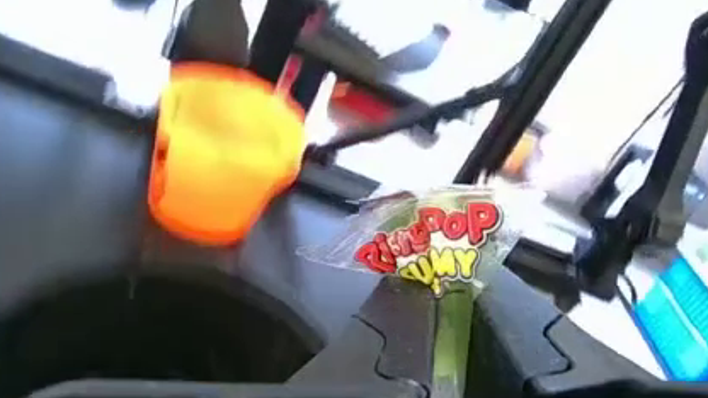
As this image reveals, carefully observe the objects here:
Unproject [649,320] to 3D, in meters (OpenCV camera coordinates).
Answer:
(1.369, 0.562, 2.539)

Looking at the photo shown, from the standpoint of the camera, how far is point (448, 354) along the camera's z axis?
0.274ft

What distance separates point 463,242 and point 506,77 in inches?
22.22

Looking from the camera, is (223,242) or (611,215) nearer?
(223,242)

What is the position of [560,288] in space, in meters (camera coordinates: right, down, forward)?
(0.287, 0.123, 0.763)

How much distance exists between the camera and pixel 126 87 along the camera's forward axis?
665 mm

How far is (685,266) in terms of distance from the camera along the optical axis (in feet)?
8.053

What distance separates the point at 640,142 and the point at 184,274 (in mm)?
3496

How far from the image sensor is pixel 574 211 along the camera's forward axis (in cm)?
342.2

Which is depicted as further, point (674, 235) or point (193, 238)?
point (674, 235)

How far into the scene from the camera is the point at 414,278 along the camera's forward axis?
88 mm

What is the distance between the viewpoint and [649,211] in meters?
0.712

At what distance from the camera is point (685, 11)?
9.535 ft

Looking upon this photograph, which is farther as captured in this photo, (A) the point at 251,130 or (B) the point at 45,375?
(A) the point at 251,130

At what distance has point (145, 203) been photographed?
54.8 cm

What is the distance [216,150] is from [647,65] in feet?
10.689

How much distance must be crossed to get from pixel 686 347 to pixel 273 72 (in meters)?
2.175

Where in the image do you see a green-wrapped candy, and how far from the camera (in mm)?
(436, 254), 90 mm
